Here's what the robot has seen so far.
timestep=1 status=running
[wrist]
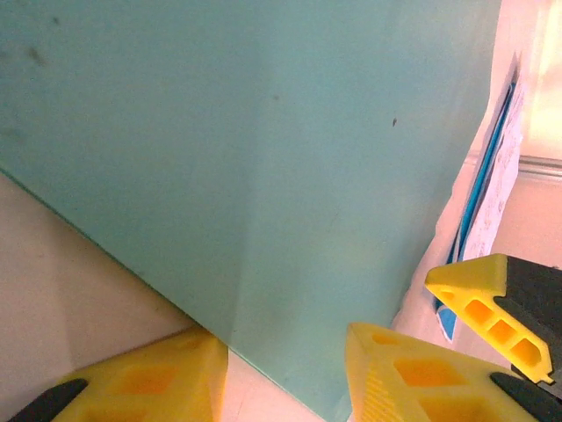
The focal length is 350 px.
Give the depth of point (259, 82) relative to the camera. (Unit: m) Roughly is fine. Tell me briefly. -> Around 0.08 meters.
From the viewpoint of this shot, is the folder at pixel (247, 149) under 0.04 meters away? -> No.
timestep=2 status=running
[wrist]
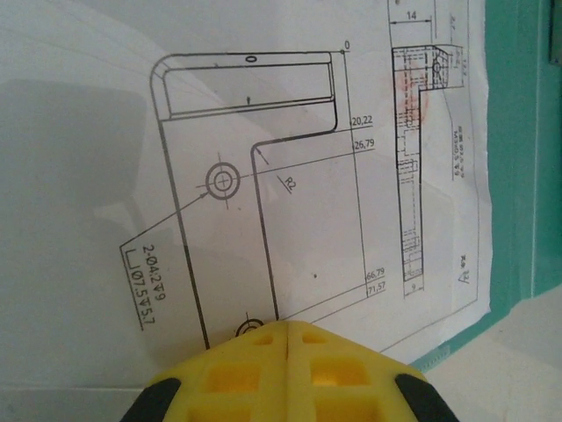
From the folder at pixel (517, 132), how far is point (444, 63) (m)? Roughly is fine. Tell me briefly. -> About 0.06 meters, straight-line.
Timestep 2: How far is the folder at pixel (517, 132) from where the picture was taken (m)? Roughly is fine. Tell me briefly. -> About 0.14 meters.
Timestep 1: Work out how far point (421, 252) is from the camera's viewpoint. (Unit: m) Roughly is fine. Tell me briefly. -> About 0.25 meters.
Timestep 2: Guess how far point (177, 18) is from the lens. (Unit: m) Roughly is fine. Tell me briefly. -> Estimated at 0.07 meters.
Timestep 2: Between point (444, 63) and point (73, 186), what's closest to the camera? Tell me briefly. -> Closer: point (73, 186)
